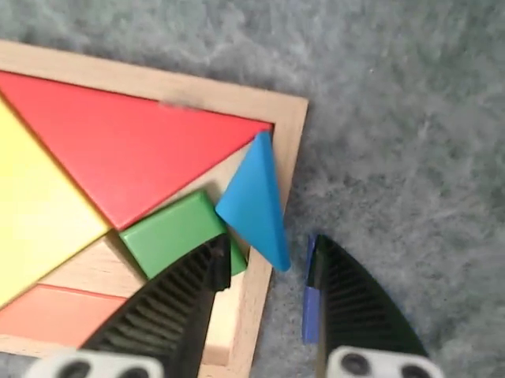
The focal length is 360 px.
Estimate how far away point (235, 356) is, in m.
0.150
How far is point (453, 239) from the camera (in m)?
0.144
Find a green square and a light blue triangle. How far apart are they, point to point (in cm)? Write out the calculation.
Green square: at (170, 228), depth ≈ 13.2 cm
Light blue triangle: at (256, 201), depth ≈ 11.9 cm
Offset in the image plane ≈ 3.3 cm
Depth offset = 13.2 - 11.9 = 1.3 cm
Straight-line distance = √(offset in the image plane² + depth offset²) = √(3.3² + 1.3²) = 3.5 cm
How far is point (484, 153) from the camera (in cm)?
13.5
